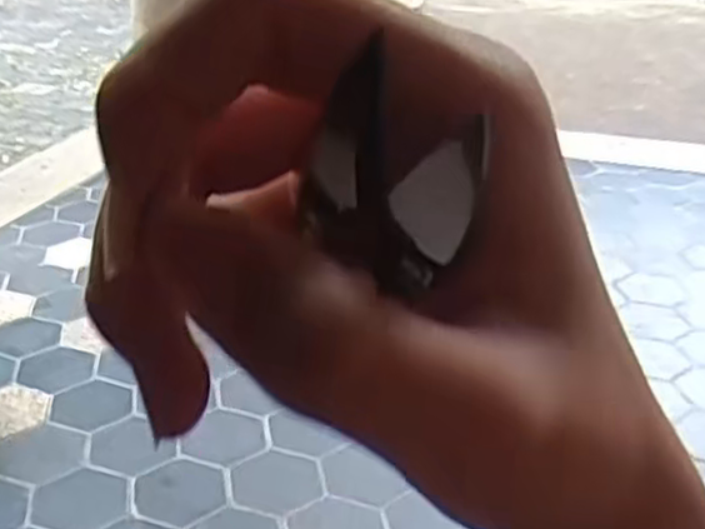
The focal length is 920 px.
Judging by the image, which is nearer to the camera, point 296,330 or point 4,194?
point 296,330

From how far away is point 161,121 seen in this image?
11.0cm

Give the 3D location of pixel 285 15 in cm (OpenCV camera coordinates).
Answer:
(-0.9, -3.2, 11.6)

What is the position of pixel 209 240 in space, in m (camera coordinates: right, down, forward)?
(-0.017, -0.003, 0.111)

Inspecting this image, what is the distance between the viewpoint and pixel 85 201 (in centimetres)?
235.0

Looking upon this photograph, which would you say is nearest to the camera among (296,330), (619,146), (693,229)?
(296,330)

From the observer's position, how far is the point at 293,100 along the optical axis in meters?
0.12

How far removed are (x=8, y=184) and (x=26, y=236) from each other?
0.43m

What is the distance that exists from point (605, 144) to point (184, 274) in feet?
9.50

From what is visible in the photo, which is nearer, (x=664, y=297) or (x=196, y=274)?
(x=196, y=274)

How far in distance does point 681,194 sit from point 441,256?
2592 millimetres

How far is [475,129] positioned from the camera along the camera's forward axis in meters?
0.12

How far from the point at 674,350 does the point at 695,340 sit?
0.07 metres

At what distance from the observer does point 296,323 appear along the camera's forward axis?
101 mm

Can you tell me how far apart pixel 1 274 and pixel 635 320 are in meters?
1.35

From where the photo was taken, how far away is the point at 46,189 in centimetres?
251.3

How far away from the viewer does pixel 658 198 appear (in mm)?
2540

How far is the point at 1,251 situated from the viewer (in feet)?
6.86

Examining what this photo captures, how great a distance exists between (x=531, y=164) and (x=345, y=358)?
4.3 centimetres

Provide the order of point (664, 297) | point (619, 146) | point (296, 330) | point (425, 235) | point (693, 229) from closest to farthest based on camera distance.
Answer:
point (296, 330) < point (425, 235) < point (664, 297) < point (693, 229) < point (619, 146)

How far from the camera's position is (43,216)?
2.27 m

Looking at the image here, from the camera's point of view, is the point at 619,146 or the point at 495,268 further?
the point at 619,146

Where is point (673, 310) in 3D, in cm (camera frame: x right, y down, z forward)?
(65.8, 9.4, 193.9)
